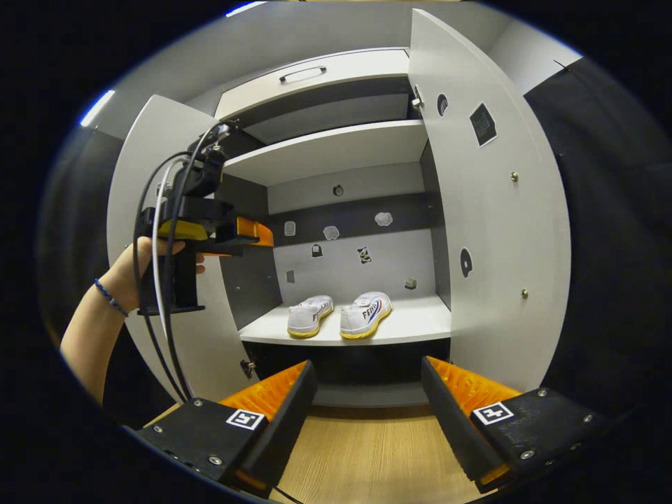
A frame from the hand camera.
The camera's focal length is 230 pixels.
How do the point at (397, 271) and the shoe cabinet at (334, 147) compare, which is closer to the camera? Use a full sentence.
In this photo, of the point at (397, 271) and the shoe cabinet at (334, 147), the one closer to the camera is the shoe cabinet at (334, 147).
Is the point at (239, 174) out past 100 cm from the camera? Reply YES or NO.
NO
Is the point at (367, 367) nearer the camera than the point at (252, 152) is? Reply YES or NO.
NO
